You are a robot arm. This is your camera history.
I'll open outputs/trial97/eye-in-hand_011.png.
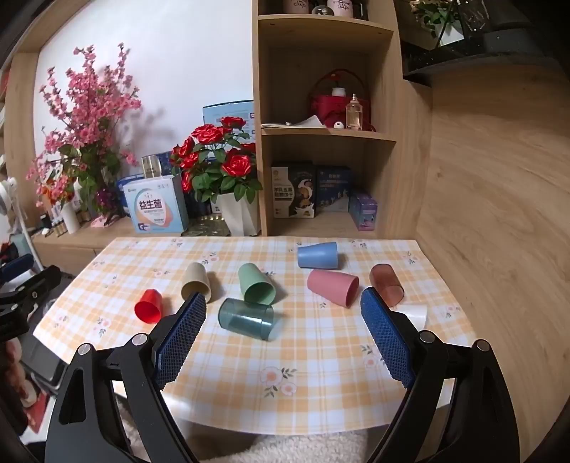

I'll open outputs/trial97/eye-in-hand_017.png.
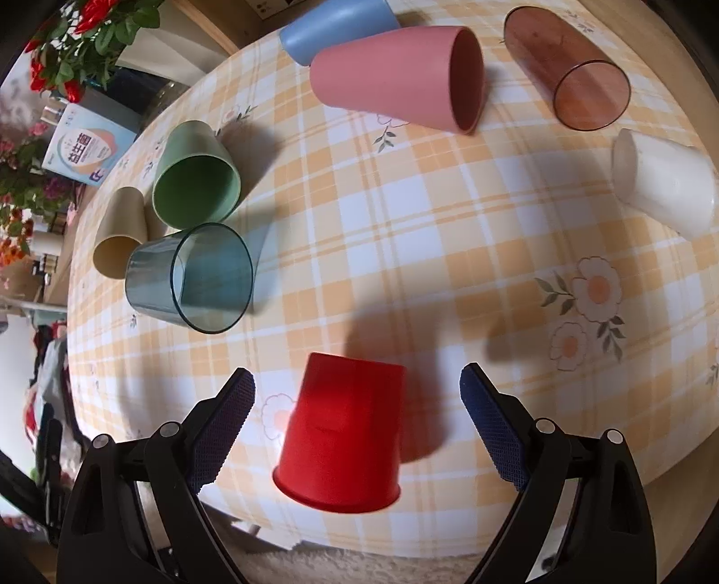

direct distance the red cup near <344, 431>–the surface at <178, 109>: 50 cm.
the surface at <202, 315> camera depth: 19 cm.
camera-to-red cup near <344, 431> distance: 10 cm.
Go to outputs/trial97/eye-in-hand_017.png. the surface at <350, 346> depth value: 16 cm.
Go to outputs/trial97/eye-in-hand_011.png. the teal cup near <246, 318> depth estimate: 38 cm.
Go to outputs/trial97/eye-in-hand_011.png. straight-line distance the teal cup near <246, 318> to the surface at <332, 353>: 18 cm.
